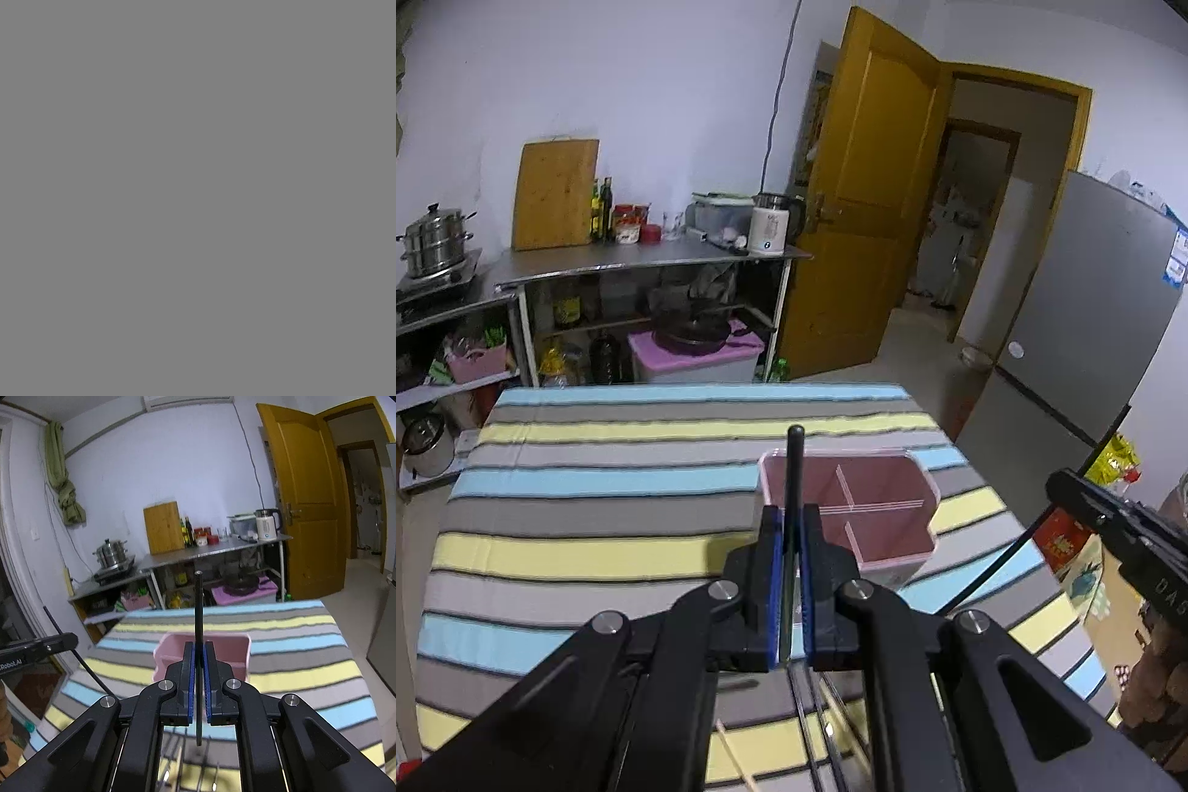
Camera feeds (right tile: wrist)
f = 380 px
Prompt: Tell me the distance from the viewpoint to the spot at (578, 459).
A) 0.41 meters B) 0.05 meters C) 0.20 meters D) 0.10 meters
Response: A

Prompt: The striped counter at (598, 488): more than 0.9 meters from the lens or not?
A) No B) Yes
Response: A

Prompt: What's nearer the camera in this picture, the spot at (858, 189) or the spot at (1003, 591)?
A) the spot at (1003, 591) B) the spot at (858, 189)
Response: A

Prompt: How far is it from the striped counter at (598, 488) over to the spot at (917, 166)?
A) 2.03 meters B) 3.64 meters C) 6.51 meters D) 1.13 meters
Response: A

Prompt: From where this photo was taken, how far away is the spot at (876, 339)?
A) 2.30 meters B) 1.62 meters
Response: A

